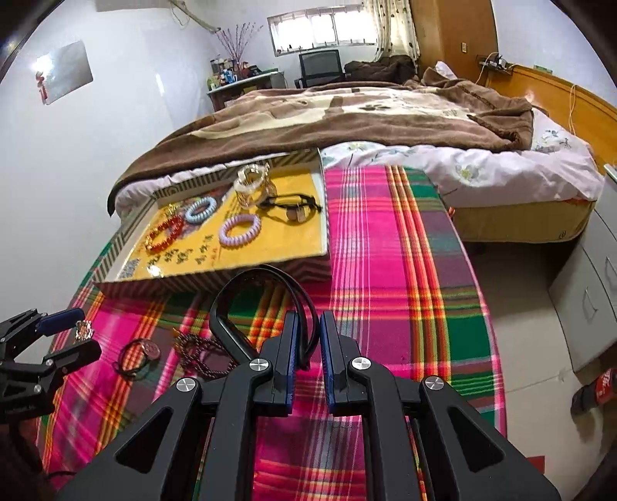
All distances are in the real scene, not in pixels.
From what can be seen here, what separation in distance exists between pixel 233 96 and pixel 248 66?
0.431 m

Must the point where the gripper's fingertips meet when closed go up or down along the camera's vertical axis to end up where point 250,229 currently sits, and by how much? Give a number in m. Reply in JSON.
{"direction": "up", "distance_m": 0.070}

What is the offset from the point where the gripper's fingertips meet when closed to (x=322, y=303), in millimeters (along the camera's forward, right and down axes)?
(68, 12, 1)

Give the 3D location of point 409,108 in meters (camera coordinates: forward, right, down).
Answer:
(0.817, 0.450, -0.661)

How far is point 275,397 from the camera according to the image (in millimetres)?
65

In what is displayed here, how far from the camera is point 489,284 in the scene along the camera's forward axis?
0.665 metres

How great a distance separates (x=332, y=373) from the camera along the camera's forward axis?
3.01 inches

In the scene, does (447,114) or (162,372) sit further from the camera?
(447,114)

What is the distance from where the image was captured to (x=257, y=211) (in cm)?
30.3

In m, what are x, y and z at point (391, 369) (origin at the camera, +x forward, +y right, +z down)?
(0.146, 0.060, 0.078)

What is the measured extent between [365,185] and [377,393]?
29.2 cm

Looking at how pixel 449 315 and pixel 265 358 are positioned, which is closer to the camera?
pixel 265 358

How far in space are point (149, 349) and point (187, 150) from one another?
30.81 inches

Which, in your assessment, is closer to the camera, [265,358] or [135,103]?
[265,358]

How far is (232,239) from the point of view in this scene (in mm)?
259

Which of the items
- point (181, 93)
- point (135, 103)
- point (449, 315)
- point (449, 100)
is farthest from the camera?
point (181, 93)

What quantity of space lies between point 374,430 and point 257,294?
0.178 metres

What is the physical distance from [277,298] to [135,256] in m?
0.260

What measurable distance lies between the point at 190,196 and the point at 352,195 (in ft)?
0.953

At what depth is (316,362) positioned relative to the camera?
0.161 m

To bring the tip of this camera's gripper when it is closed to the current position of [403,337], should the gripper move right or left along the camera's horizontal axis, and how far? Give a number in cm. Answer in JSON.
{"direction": "right", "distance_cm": 7.2}

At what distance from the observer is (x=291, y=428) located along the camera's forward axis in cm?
12.9

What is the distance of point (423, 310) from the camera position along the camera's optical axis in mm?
172

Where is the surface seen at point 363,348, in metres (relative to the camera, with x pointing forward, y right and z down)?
(0.163, 0.041, 0.066)

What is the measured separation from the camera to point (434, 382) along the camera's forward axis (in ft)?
0.211

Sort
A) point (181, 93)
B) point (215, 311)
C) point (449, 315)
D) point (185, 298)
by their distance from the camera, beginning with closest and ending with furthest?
point (215, 311) < point (449, 315) < point (185, 298) < point (181, 93)

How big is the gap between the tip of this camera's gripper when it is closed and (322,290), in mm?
78
